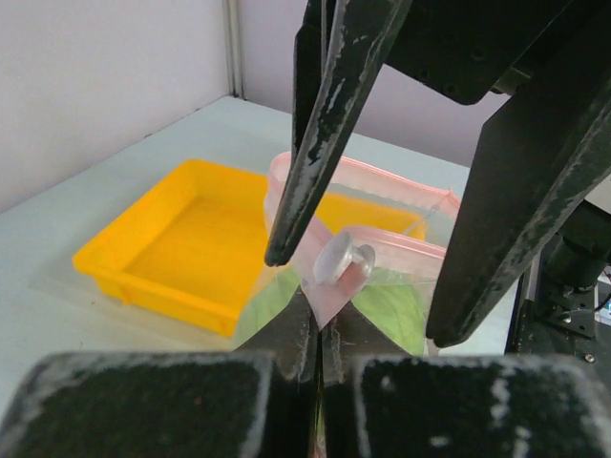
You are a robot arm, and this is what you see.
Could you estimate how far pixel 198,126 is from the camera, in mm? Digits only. 860
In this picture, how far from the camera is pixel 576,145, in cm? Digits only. 7.5
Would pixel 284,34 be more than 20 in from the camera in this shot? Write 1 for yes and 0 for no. 1
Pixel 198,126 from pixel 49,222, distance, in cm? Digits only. 35.5
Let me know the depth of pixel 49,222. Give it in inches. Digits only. 24.0
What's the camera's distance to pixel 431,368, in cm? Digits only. 3.3
